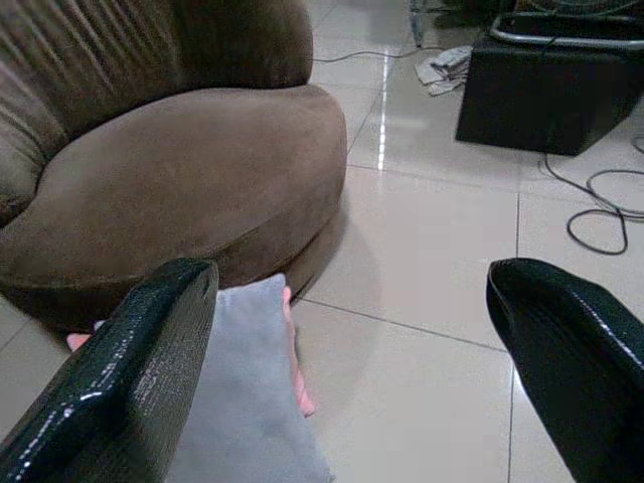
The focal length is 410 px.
Of pixel (176, 389) and pixel (305, 456), the one with the larger depth is pixel (305, 456).
The camera's distance to pixel (86, 182) comes out to seventy-three centimetres.
The estimated distance from pixel (305, 456) to pixel (558, 218) is eighty-nine centimetres.
From where the picture was taken, pixel (190, 99) is about ninety-three centimetres away.
Measured from the camera, the farther of pixel (558, 218) and pixel (444, 77) is pixel (444, 77).
Measured from the camera, pixel (101, 95) is eighty-nine centimetres away.
